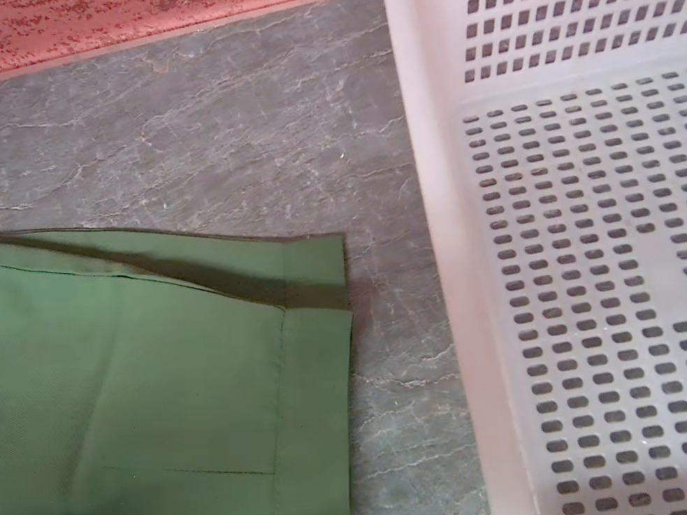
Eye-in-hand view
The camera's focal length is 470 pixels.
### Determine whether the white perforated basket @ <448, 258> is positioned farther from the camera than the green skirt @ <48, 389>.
no

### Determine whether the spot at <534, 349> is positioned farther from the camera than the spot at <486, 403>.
yes

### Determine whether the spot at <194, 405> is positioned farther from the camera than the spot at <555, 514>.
yes

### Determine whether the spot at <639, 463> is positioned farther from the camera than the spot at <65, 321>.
no

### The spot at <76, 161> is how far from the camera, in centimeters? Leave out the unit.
37.0

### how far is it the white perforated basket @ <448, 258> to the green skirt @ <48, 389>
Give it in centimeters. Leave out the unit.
25.6

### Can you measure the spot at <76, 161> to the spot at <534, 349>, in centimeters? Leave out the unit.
35.2

